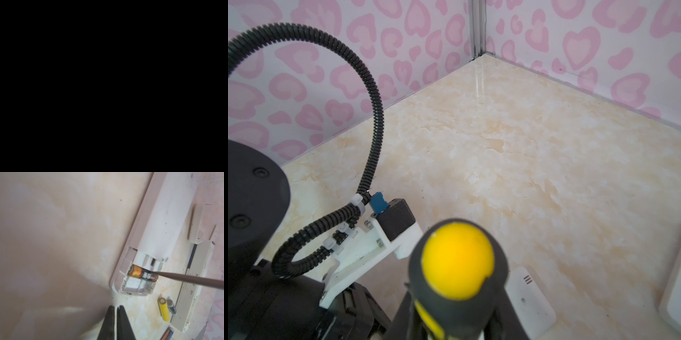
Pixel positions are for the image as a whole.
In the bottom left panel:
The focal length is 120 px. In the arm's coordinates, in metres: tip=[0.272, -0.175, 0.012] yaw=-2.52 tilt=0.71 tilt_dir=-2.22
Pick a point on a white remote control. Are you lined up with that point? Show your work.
White remote control: at (166, 219)
Spot straight below the gripper: (109, 308)
Error right in the image ≈ 0.041 m
Error up in the image ≈ 0.069 m
Image right, in the arm's axes = (cos(yaw), sin(yaw)) = (cos(-2.52), sin(-2.52)) = (-0.813, -0.582)
Image up, in the arm's axes = (-sin(yaw), cos(yaw)) = (0.582, -0.813)
Move = error right × image right + error up × image up = 0.041 × (-0.813, -0.582) + 0.069 × (0.582, -0.813) = (0.007, -0.080) m
Target = tip + move = (0.272, -0.175) + (0.007, -0.080) = (0.279, -0.255) m
Distance to move = √(0.007² + (-0.080)²) = 0.080 m
Lined up (within 0.02 m)? 0.080 ≥ 0.02, so no
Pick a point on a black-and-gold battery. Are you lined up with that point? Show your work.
Black-and-gold battery: at (143, 275)
Spot straight below the gripper: (109, 308)
Error right in the image ≈ 0.024 m
Error up in the image ≈ 0.027 m
Image right, in the arm's axes = (cos(yaw), sin(yaw)) = (cos(-2.52), sin(-2.52)) = (-0.813, -0.582)
Image up, in the arm's axes = (-sin(yaw), cos(yaw)) = (0.582, -0.813)
Move = error right × image right + error up × image up = 0.024 × (-0.813, -0.582) + 0.027 × (0.582, -0.813) = (-0.004, -0.036) m
Target = tip + move = (0.272, -0.175) + (-0.004, -0.036) = (0.268, -0.211) m
Distance to move = √((-0.004)² + (-0.036)²) = 0.036 m
Lined up (within 0.02 m)? 0.036 ≥ 0.02, so no
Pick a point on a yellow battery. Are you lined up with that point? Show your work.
Yellow battery: at (164, 312)
Spot straight below the gripper: (109, 308)
Error right in the image ≈ 0.087 m
Error up in the image ≈ -0.051 m
Image right, in the arm's axes = (cos(yaw), sin(yaw)) = (cos(-2.52), sin(-2.52)) = (-0.813, -0.582)
Image up, in the arm's axes = (-sin(yaw), cos(yaw)) = (0.582, -0.813)
Move = error right × image right + error up × image up = 0.087 × (-0.813, -0.582) + (-0.051) × (0.582, -0.813) = (-0.100, -0.009) m
Target = tip + move = (0.272, -0.175) + (-0.100, -0.009) = (0.172, -0.184) m
Distance to move = √((-0.100)² + (-0.009)²) = 0.100 m
Lined up (within 0.02 m)? 0.100 ≥ 0.02, so no
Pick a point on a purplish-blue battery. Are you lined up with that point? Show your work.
Purplish-blue battery: at (166, 338)
Spot straight below the gripper: (109, 308)
Error right in the image ≈ 0.114 m
Error up in the image ≈ -0.120 m
Image right, in the arm's axes = (cos(yaw), sin(yaw)) = (cos(-2.52), sin(-2.52)) = (-0.813, -0.582)
Image up, in the arm's axes = (-sin(yaw), cos(yaw)) = (0.582, -0.813)
Move = error right × image right + error up × image up = 0.114 × (-0.813, -0.582) + (-0.120) × (0.582, -0.813) = (-0.163, 0.031) m
Target = tip + move = (0.272, -0.175) + (-0.163, 0.031) = (0.109, -0.144) m
Distance to move = √((-0.163)² + 0.031²) = 0.166 m
Lined up (within 0.02 m)? 0.166 ≥ 0.02, so no
